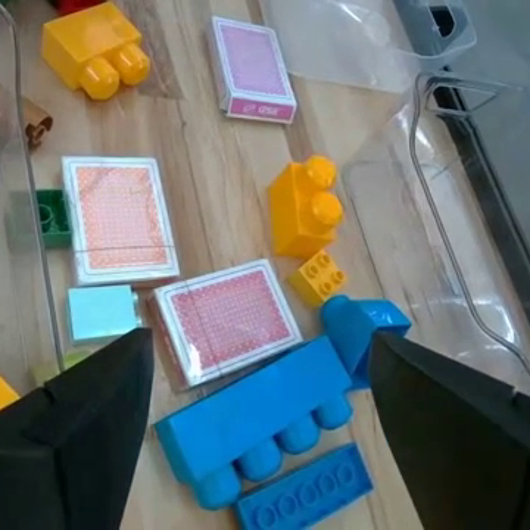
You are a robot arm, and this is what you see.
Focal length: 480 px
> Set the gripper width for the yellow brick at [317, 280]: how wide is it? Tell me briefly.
It's about 3.7 cm across.
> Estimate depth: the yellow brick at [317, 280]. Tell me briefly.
Depth: 36.1 cm.
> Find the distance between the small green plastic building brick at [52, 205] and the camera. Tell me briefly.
30.7 cm.
